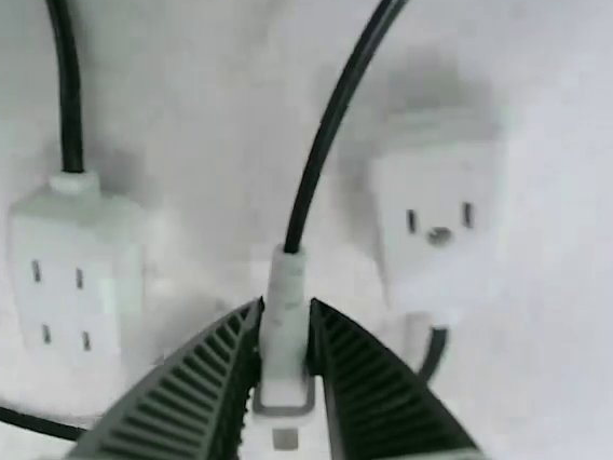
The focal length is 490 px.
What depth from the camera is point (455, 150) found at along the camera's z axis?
0.336 ft

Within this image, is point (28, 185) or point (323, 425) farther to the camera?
point (323, 425)

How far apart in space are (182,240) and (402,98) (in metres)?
0.07

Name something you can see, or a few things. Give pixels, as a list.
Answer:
- white two-prong plug (283,293)

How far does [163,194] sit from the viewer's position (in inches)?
5.40

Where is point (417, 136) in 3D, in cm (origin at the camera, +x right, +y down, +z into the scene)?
(2.4, -2.1, 10.7)

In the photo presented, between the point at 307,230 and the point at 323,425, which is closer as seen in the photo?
the point at 307,230

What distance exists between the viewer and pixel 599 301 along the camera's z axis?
0.14m

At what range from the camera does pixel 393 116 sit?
0.12 m

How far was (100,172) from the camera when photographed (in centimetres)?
13.6

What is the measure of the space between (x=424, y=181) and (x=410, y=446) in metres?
0.05

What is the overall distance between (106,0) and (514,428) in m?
0.17

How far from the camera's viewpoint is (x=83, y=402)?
18.5 cm

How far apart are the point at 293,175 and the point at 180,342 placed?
0.243 ft

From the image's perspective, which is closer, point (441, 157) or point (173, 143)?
point (441, 157)

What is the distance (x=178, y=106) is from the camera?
124 mm

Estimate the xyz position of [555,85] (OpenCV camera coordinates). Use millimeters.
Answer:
(55, -32, 109)

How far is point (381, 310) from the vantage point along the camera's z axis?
14.7 cm
